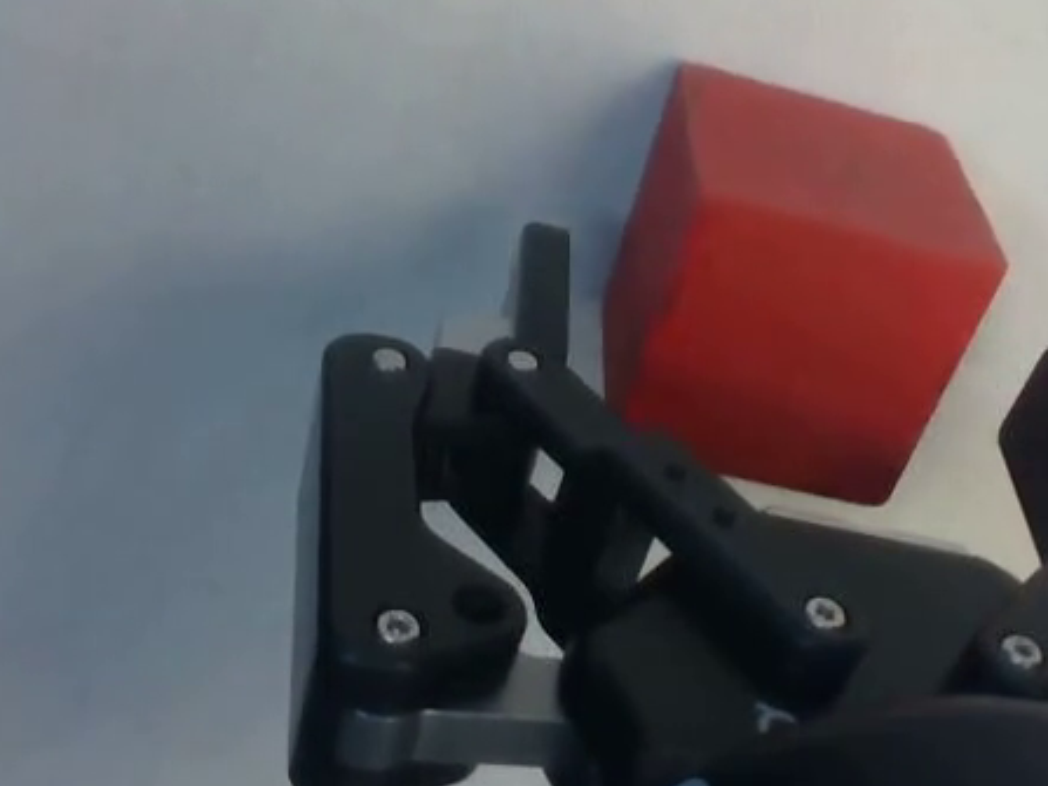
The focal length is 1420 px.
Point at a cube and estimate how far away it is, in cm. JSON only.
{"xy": [800, 278], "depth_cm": 20.7}
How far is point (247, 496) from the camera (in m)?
0.301
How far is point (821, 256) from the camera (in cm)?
20.5
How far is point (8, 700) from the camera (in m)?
0.336
